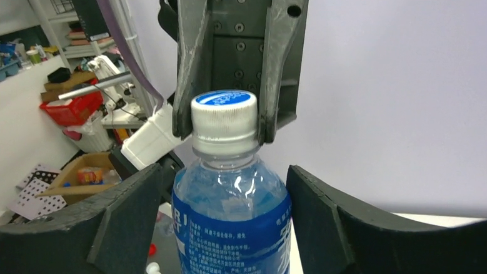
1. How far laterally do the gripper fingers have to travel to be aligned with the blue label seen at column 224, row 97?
From here, 1 millimeter to the right.
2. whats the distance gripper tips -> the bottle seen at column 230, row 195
The fingertips are 34 millimeters from the bottle seen at column 230, row 195.
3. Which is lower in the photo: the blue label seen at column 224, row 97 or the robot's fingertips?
In the photo, the robot's fingertips appear lower than the blue label seen at column 224, row 97.
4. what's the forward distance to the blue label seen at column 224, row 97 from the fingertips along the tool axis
9 millimeters more.
